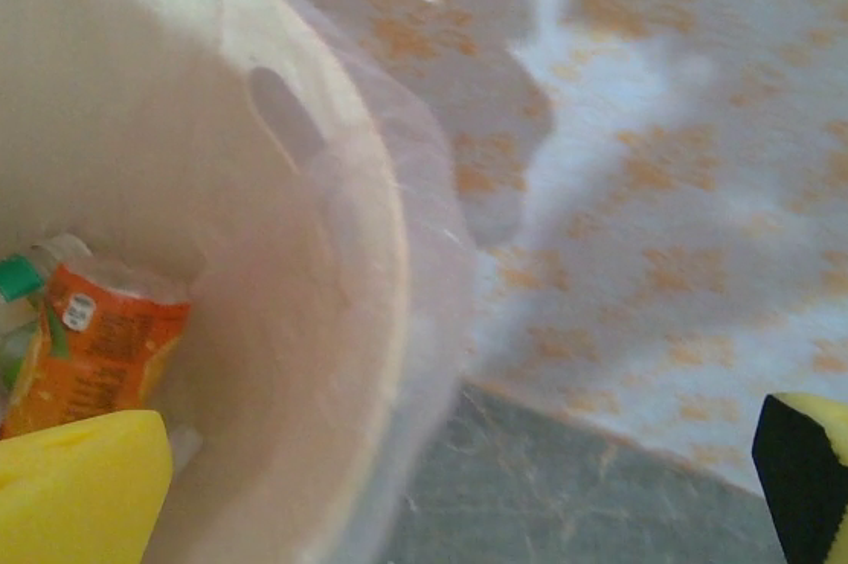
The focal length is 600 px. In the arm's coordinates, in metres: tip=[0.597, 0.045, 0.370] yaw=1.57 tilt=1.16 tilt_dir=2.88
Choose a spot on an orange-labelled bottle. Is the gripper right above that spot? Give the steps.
Orange-labelled bottle: pixel (102, 339)
Going straight down, the gripper lands at: (331, 492)
Error right in the image ≈ -0.063 m
Error up in the image ≈ 0.080 m
Image right, in the arm's axes = (cos(yaw), sin(yaw)) = (cos(1.57), sin(1.57)) = (0.001, 1.000)
Image up, in the arm's axes = (-sin(yaw), cos(yaw)) = (-1.000, 0.001)
Move = error right * image right + error up * image up = -0.063 * (0.001, 1.000) + 0.080 * (-1.000, 0.001) = (-0.080, -0.063) m
New position = tip + move = (0.597, 0.045) + (-0.080, -0.063) = (0.517, -0.018) m
Distance to move = sqrt((-0.080)^2 + (-0.063)^2) = 0.102 m
Lined up (within 0.02 m)? 0.102 >= 0.02, so no
